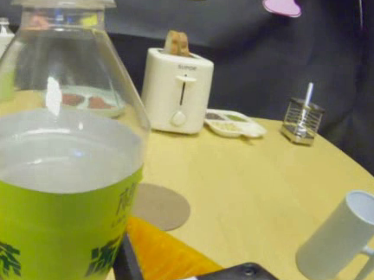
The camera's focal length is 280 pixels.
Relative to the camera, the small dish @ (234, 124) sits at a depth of 0.697 metres.
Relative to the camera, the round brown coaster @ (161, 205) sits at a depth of 0.338 metres.
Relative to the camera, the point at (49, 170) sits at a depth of 0.072 metres.
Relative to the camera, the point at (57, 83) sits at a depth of 0.075 metres.
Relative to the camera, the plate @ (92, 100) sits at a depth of 0.080 metres.
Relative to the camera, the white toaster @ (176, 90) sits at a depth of 0.545 metres.
